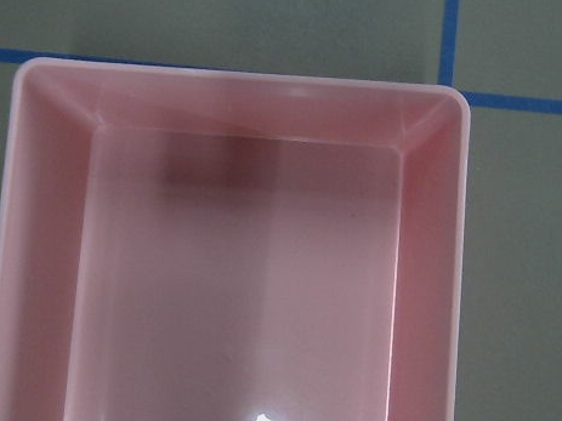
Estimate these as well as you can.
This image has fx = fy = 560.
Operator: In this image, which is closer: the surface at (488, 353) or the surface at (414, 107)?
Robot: the surface at (414, 107)
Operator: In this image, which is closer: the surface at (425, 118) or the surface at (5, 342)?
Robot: the surface at (5, 342)
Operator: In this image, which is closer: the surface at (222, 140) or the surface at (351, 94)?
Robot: the surface at (351, 94)
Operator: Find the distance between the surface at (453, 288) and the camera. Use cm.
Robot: 29.8 centimeters
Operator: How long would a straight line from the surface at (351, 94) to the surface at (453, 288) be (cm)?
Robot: 11.9 centimeters
